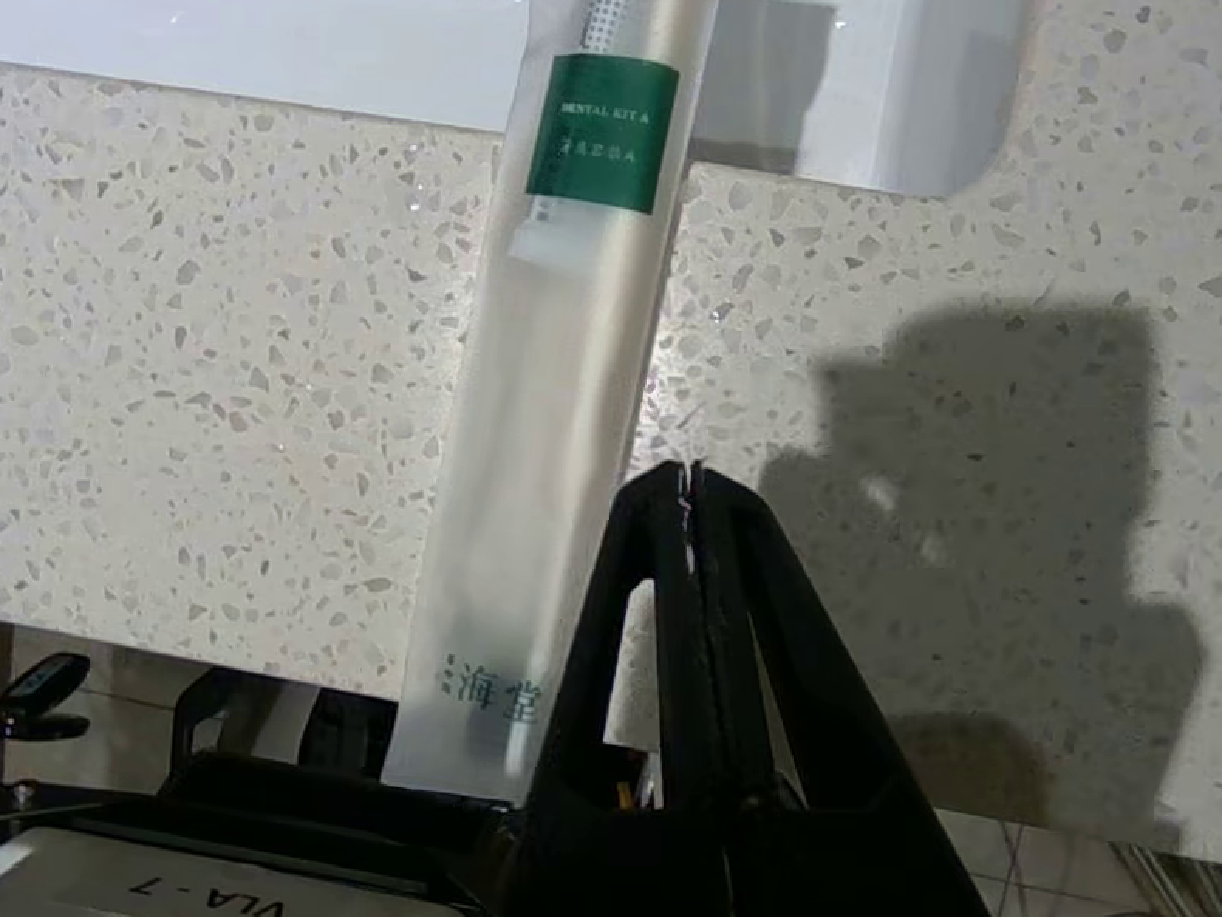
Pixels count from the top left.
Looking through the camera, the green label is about 19.9 cm away.
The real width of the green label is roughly 2.5 cm.
